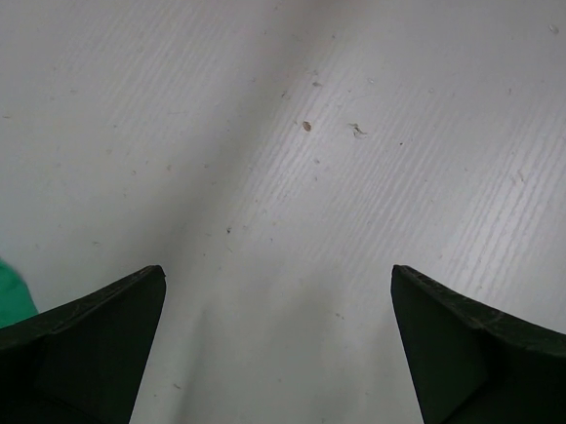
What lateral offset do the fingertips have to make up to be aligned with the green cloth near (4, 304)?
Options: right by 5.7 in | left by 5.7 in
left by 5.7 in
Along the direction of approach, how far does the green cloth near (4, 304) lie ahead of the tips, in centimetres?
1.6 cm
